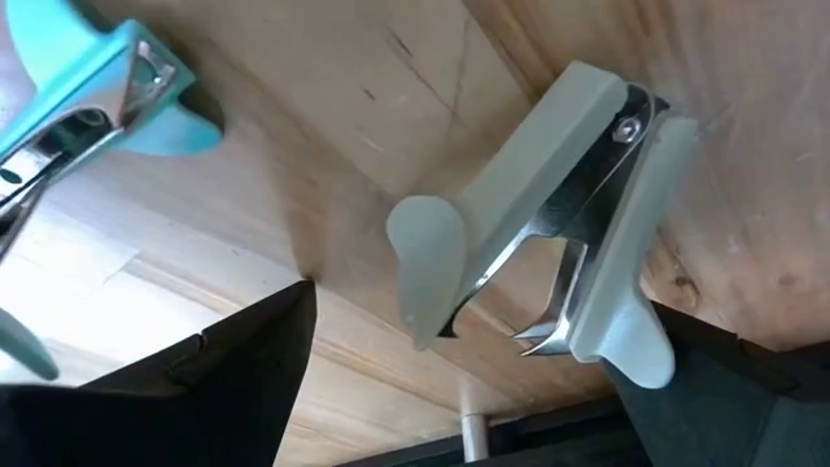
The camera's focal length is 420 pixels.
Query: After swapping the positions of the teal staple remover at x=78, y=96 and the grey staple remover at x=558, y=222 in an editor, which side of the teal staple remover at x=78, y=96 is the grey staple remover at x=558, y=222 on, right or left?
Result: left
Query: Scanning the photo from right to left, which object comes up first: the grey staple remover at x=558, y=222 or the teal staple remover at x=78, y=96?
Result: the grey staple remover
